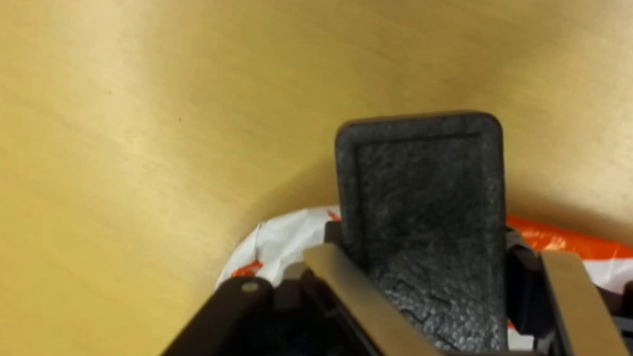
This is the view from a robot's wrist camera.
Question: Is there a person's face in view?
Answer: No, there is no face in view.

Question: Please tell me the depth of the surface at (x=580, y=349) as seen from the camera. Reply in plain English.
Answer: The depth of the surface at (x=580, y=349) is 86 mm.

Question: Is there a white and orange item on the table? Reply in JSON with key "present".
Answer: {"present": true}

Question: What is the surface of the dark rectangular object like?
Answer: It looks rough and bumpy, with a smoother raised rim.

